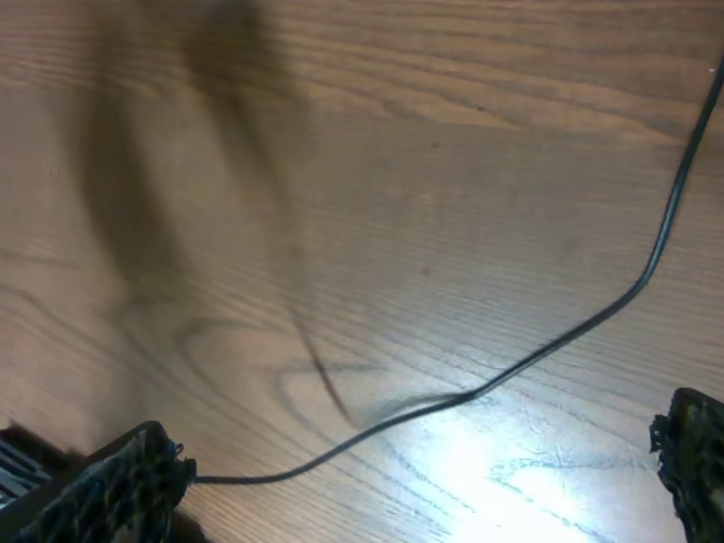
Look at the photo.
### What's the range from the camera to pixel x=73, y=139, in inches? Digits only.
21.2

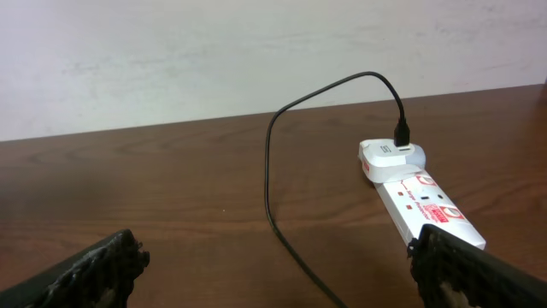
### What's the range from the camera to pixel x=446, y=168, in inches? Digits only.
15.0

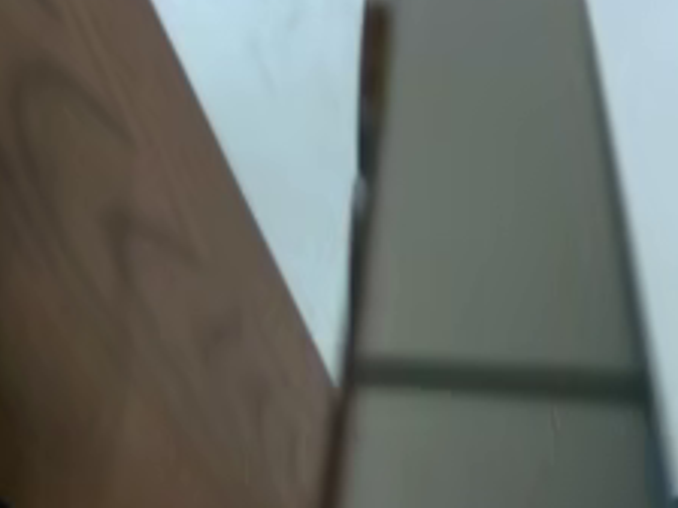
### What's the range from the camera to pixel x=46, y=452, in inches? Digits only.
19.7

